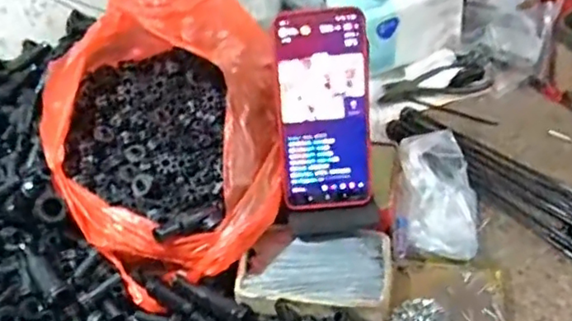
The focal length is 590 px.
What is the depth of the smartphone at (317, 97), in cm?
50.1
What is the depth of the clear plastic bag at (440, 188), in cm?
55.2
